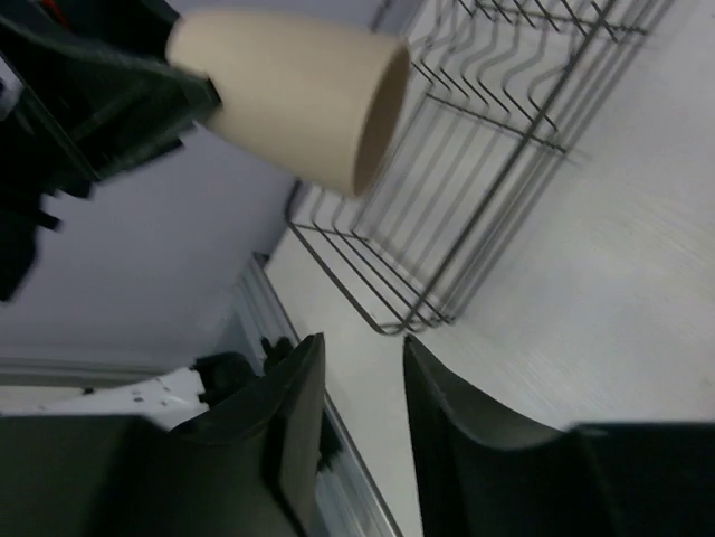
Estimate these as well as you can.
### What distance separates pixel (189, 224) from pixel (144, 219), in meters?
0.065

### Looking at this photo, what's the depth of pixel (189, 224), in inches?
27.3

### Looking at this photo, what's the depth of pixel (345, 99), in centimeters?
17.6

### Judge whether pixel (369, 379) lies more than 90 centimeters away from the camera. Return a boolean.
false

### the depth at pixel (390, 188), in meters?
0.567

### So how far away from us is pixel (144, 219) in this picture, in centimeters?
65.3

